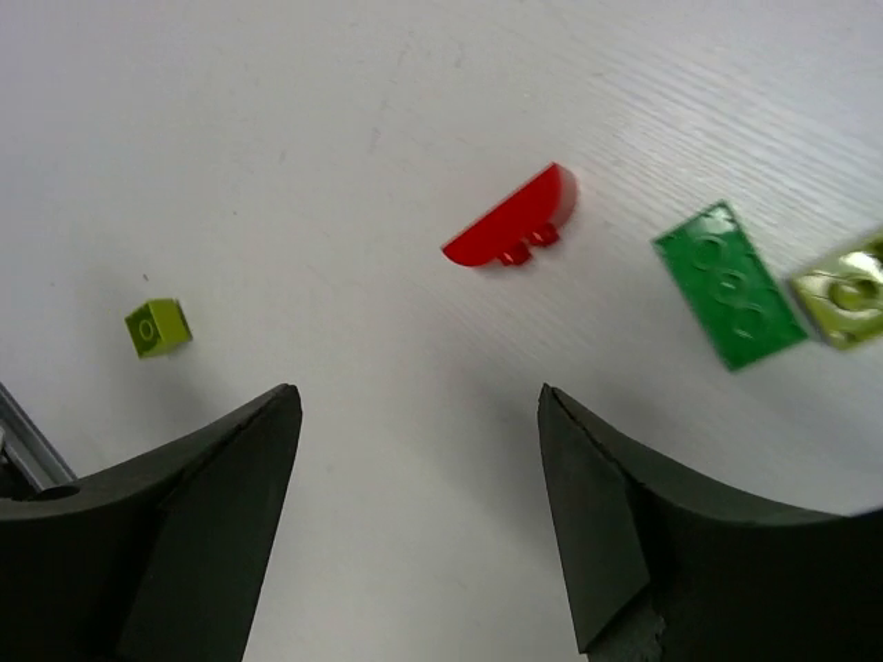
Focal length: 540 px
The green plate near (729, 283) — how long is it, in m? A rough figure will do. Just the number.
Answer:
0.06
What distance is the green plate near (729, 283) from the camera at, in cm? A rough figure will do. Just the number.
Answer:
22
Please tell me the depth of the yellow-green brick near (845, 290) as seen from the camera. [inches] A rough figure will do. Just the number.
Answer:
8
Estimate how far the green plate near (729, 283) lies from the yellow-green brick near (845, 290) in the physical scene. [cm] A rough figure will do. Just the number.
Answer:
4
